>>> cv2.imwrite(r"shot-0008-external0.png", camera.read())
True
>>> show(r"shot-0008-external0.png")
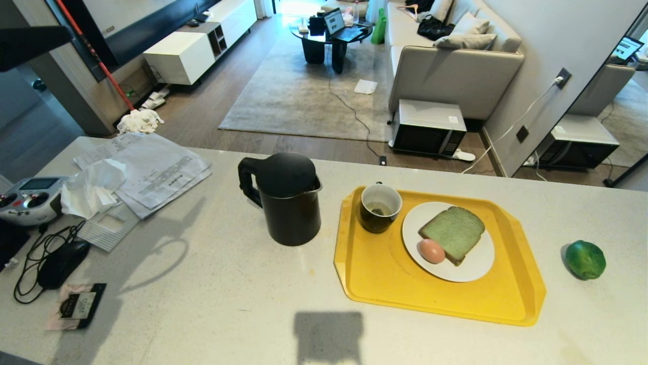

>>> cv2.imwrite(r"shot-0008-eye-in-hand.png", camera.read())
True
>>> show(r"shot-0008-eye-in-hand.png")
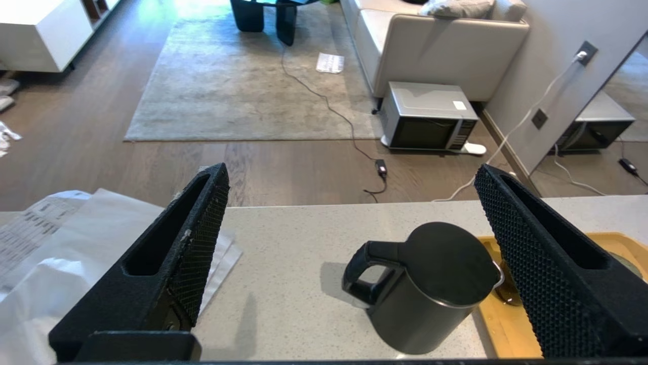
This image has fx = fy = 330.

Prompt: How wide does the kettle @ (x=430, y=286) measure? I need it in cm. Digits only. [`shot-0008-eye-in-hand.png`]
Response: 14.3

